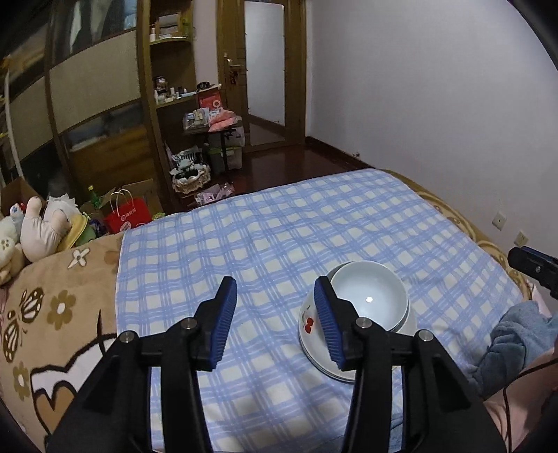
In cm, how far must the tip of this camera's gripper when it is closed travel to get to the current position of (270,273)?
27.2

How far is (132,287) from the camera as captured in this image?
358 mm

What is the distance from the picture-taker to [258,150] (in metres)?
2.167

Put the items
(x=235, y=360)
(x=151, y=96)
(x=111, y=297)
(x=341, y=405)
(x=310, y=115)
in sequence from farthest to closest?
(x=310, y=115) → (x=151, y=96) → (x=111, y=297) → (x=235, y=360) → (x=341, y=405)

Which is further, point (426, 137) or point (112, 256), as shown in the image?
point (426, 137)

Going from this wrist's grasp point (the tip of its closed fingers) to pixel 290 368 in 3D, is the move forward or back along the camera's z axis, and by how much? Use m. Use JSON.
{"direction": "forward", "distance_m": 0.127}

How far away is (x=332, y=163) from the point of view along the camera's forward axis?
77.95 inches

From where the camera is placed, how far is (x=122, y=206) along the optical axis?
879mm

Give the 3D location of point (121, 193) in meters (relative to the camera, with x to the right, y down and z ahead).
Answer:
(-0.764, -0.168, 0.854)

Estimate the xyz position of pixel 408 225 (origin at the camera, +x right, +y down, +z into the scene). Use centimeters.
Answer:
(34.1, -0.5, 48.2)

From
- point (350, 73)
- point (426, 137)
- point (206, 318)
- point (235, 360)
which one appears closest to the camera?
point (206, 318)

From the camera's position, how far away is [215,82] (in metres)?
1.531

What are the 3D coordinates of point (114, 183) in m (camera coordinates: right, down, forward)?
(-1.116, -0.300, 1.154)

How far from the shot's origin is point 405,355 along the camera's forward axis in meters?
0.061

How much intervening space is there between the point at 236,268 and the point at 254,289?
0.065 m

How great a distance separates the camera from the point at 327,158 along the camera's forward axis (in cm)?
209.5

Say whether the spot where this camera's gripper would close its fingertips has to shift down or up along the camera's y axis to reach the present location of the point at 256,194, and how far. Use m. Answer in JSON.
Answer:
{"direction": "up", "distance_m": 0.126}

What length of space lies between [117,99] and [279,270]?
4.430ft

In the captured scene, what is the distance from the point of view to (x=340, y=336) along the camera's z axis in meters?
0.071

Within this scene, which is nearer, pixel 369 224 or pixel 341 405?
pixel 341 405

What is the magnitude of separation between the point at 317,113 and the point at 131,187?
189.9 centimetres

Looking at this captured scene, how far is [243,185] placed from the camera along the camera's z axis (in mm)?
1549

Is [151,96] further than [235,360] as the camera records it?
Yes

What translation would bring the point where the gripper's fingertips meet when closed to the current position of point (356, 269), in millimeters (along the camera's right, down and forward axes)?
(117, 26, 160)

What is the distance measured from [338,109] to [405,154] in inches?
32.06

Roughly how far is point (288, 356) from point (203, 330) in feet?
0.824

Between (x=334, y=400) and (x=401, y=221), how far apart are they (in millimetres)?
449
